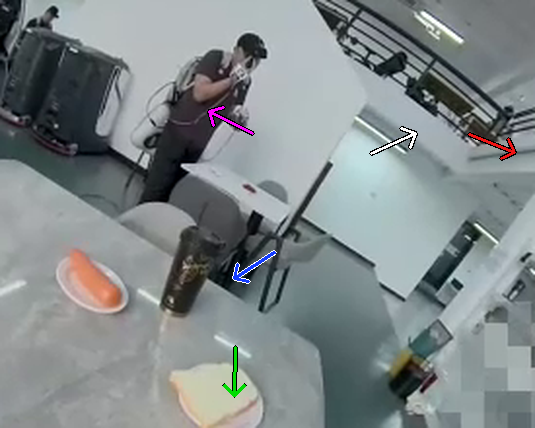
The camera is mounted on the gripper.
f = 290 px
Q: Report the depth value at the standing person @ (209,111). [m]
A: 2.12 m
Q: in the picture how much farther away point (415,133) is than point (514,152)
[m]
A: 1.43 m
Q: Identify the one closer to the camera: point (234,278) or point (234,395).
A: Point (234,395)
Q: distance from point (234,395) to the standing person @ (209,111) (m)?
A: 1.97 m
